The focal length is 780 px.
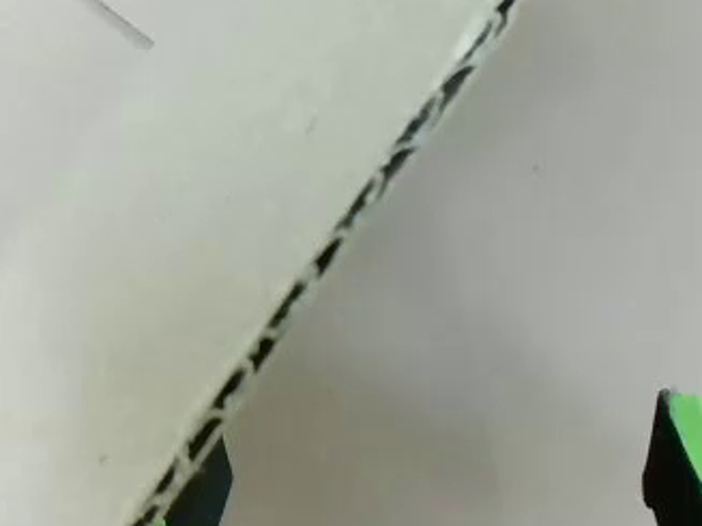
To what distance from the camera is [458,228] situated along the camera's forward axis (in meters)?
0.26

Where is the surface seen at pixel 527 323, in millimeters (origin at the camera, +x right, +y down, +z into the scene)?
(59, 21, 258)

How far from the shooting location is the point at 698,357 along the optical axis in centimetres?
26.1

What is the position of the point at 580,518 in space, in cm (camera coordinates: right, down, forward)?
(7.8, 9.0, 25.4)

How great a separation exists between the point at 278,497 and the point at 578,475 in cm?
10.2

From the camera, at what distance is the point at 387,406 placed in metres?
0.25

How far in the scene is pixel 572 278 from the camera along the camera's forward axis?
0.26 m

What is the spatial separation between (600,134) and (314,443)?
0.478 feet

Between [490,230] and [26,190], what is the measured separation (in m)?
0.16

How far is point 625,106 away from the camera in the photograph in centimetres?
26.6

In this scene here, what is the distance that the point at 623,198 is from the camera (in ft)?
0.86

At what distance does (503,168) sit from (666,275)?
7.1 centimetres

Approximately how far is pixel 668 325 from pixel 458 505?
0.10 m

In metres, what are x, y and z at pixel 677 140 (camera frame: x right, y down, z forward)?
(0.120, -0.044, 0.266)

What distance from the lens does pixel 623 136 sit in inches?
10.44

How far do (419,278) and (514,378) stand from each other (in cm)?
4.7

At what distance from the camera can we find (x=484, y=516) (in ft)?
0.83

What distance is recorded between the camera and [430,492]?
0.827 ft
